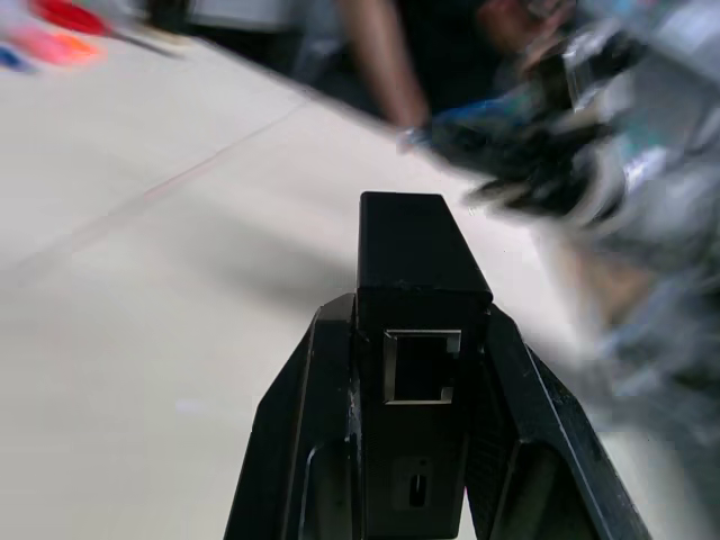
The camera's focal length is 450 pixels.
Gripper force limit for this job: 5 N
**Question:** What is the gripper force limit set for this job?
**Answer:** 5 N

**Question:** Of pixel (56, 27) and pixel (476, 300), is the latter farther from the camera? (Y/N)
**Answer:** N

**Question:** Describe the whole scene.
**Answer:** A black gripper points out over a pale, mostly bare surface with a thin reddish line across it. Someone's bare arm and some blurred dark and grey objects are at the upper right. A few colourful items, including red and orange ones, lie at the upper left.

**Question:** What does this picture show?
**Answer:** A black gripper is held over a pale tabletop, with a blurry arm and a jumble of dark and grey things near the far edge.

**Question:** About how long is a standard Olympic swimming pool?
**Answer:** 50 metres

